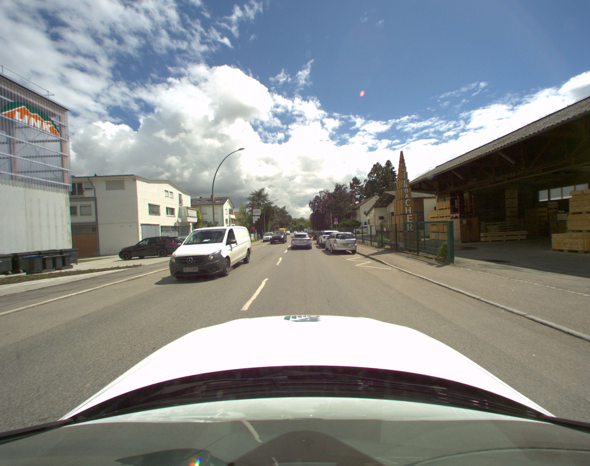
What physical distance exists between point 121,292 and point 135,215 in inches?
1041

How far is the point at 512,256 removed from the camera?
9993 millimetres

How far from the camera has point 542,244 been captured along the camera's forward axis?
13.6 metres

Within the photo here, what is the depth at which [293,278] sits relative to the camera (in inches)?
282

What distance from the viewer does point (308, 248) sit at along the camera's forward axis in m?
19.6

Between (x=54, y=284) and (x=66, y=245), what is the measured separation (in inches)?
557

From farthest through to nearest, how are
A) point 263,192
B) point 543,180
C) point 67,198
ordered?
point 263,192 > point 543,180 > point 67,198

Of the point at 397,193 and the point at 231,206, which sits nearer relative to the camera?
the point at 397,193

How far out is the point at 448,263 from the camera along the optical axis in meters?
8.89

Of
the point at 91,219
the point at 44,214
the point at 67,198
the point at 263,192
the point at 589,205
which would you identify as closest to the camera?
the point at 589,205

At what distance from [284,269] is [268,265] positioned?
1450 millimetres

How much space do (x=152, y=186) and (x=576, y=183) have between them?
151 ft

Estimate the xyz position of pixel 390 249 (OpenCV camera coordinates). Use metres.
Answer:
(5.98, 1.17, 14.42)

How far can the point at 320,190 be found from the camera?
6741cm

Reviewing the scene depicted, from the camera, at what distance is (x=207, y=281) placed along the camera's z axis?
287 inches

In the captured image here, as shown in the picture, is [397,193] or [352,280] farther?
[397,193]

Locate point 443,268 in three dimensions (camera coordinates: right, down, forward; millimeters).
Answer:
(5304, 1334, 8124)

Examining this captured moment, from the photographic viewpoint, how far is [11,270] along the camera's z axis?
44.6 feet

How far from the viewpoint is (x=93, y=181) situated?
1082 inches

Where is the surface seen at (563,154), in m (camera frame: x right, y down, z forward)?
(14.34, -4.14, 12.00)

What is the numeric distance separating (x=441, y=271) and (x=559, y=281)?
2611 millimetres

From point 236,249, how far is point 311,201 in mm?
58395

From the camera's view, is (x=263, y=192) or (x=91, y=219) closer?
(x=91, y=219)
